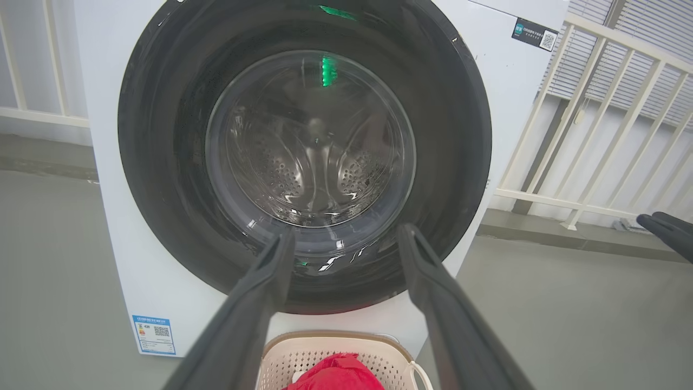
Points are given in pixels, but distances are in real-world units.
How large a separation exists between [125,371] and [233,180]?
48.8 centimetres

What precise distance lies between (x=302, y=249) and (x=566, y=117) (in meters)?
1.634

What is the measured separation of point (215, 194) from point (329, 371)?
15.10 inches

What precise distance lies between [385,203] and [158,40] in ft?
1.254

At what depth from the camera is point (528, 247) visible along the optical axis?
1486mm

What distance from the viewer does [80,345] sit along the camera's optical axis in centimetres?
55.8

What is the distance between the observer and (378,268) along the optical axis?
0.448 meters

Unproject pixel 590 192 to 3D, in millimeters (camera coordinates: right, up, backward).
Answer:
(1447, 103, -1514)

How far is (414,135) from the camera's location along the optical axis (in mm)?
380

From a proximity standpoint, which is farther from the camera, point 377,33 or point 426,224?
point 426,224

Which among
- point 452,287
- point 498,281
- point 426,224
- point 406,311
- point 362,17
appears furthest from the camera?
point 498,281

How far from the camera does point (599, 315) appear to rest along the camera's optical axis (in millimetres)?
1015

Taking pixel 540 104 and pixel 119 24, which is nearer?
pixel 119 24

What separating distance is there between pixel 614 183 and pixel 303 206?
2004 mm

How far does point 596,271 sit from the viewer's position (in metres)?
1.341

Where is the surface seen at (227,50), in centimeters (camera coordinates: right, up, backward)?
(-14.6, 19.5, -31.5)

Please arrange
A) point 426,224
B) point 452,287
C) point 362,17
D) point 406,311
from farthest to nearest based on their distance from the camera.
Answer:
point 406,311 > point 426,224 > point 362,17 > point 452,287

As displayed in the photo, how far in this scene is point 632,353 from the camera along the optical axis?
848 millimetres

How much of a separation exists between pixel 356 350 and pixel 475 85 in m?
0.533

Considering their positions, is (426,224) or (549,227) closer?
(426,224)

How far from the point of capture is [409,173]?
41.7 centimetres

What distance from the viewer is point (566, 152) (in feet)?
4.812

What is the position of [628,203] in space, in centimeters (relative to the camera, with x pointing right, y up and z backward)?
(178.8, 4.2, -159.4)
